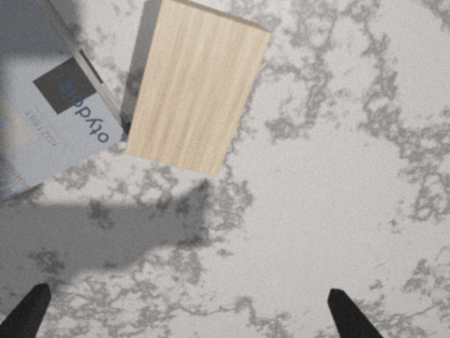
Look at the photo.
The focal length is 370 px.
How big is the sideways gap from the hand to the spot at pixel (89, 29), and which way (m)? Return JSON. Positive means right.
Answer: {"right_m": -0.054}
What is the depth gap between the gripper fingertips and the block, along the approach direction only (m)? Return JSON.
Answer: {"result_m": 0.088}
Would a 0.2m advance of the TCP along its approach vector fall short of the spot at pixel (312, 181)? Return JSON.
Answer: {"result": false}
Figure out whether the spot at pixel (312, 181) lies left or right of the hand. Return JSON.
Answer: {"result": "right"}
